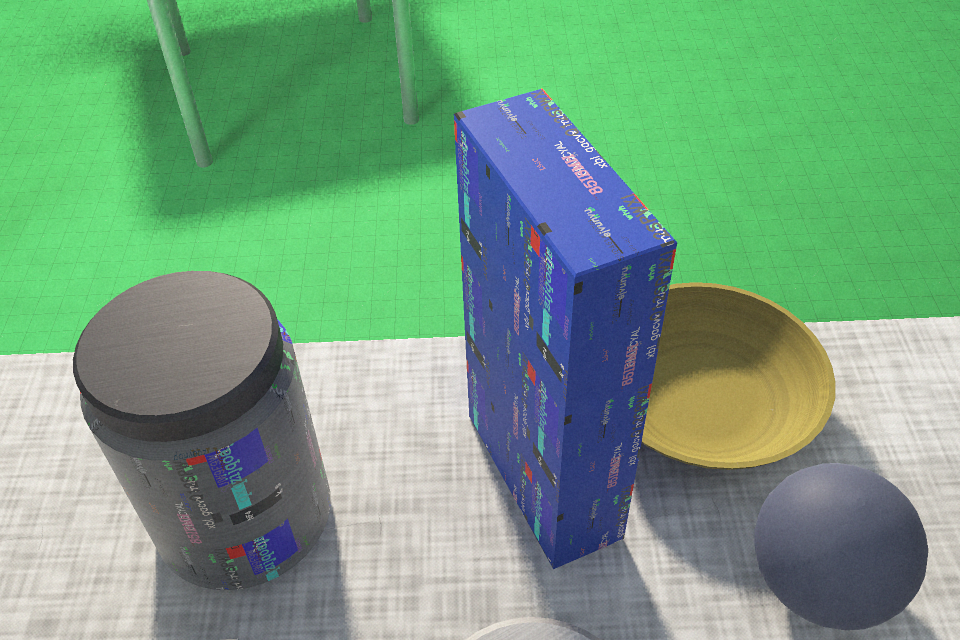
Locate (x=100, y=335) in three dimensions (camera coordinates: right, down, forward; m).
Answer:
(-0.141, 0.006, 0.351)

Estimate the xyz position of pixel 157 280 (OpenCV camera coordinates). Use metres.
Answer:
(-0.127, -0.015, 0.370)

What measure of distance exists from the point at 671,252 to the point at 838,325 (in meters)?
0.26

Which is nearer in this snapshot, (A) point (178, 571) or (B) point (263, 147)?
(A) point (178, 571)

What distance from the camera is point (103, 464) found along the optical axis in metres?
0.46

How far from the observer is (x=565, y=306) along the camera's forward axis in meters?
0.30

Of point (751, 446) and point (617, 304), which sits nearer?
point (617, 304)

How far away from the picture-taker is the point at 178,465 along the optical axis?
339 mm

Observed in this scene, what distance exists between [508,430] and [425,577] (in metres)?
0.08

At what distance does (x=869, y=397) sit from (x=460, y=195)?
0.825 ft

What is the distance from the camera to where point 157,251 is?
152.2 centimetres

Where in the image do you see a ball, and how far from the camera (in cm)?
(841, 546), 35.7 cm

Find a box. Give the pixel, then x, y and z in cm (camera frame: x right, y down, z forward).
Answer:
[557,317], at (2.5, -0.1, 30.9)

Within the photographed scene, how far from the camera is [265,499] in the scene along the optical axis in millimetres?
374

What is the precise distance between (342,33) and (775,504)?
5.766 ft

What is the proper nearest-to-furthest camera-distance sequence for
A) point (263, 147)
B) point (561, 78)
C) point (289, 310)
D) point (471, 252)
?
point (471, 252) < point (289, 310) < point (263, 147) < point (561, 78)

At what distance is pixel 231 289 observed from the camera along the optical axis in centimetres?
36.6

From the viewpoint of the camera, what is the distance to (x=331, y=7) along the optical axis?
2029 millimetres

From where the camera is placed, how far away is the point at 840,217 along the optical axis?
1540mm
